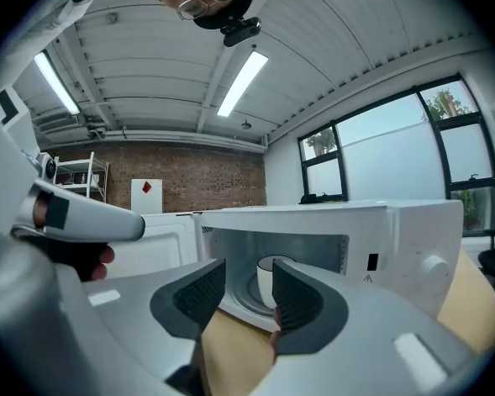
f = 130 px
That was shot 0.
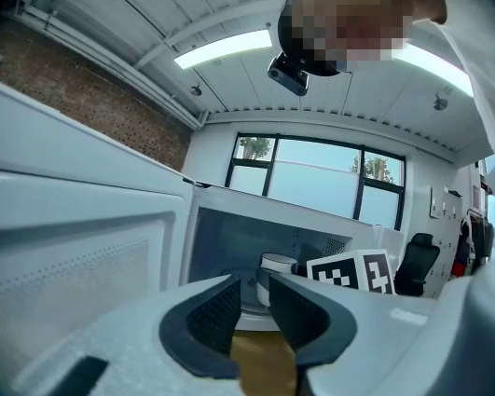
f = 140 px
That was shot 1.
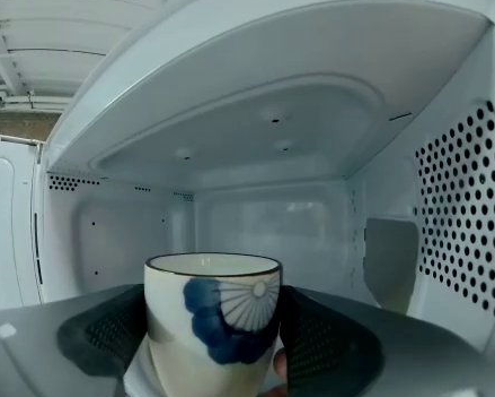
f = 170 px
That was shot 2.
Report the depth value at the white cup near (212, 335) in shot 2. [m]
approximately 0.05 m

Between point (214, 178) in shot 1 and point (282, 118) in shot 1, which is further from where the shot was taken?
point (214, 178) in shot 1

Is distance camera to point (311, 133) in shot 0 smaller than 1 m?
nope

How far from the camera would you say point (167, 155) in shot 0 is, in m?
approximately 2.44 m

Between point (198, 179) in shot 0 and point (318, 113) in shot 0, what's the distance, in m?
approximately 2.77 m

